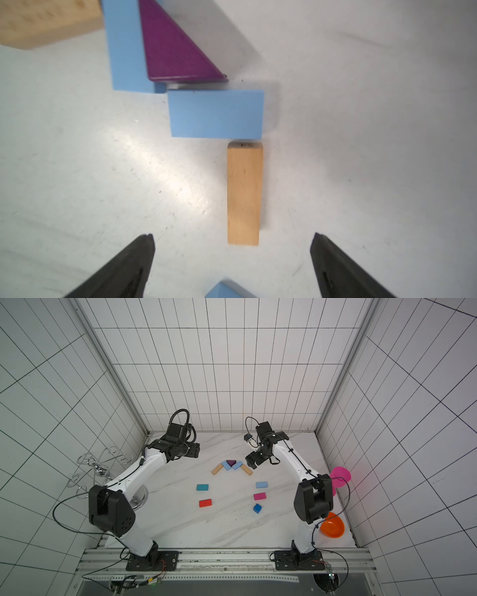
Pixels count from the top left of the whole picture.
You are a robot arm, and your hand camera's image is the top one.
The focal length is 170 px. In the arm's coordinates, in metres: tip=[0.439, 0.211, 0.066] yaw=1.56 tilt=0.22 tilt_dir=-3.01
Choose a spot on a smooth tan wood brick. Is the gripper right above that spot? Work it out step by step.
Smooth tan wood brick: at (244, 193)
Going straight down, the gripper lands at: (236, 215)
Gap right in the picture ≈ 0.005 m
Gap up in the picture ≈ 0.017 m
Picture right, in the arm's axes = (cos(yaw), sin(yaw)) = (cos(1.56), sin(1.56)) = (0.011, 1.000)
Picture up, in the arm's axes = (-sin(yaw), cos(yaw)) = (-1.000, 0.011)
Move = gap right * picture right + gap up * picture up = 0.005 * (0.011, 1.000) + 0.017 * (-1.000, 0.011) = (-0.017, 0.005) m
Target = tip + move = (0.439, 0.211) + (-0.017, 0.005) = (0.422, 0.216) m
Length of the move = sqrt((-0.017)^2 + 0.005^2) = 0.018 m
Lined up (within 0.02 m)? 0.018 < 0.02, so yes
